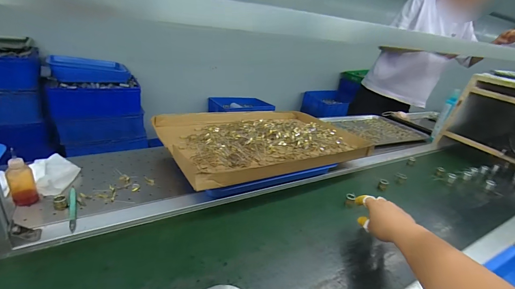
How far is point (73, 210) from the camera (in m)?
0.478
